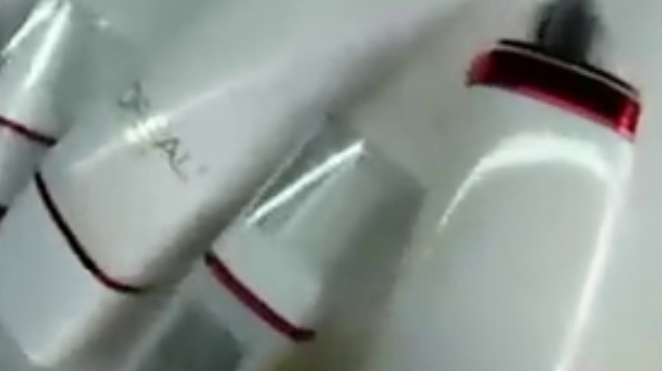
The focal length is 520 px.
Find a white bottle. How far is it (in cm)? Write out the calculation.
Location: (503, 275)
Edges: (410, 251), (589, 314)
Size in pixels = sqrt((589 - 410)^2 + (314 - 251)^2) = 190 px
True size ≈ 3.7 cm
Depth = focal length * true size / size in pixels = 520 * 3.7 / 190 = 10.1 cm
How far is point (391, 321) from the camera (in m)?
0.095
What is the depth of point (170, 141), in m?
0.107
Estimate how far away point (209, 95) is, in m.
0.110
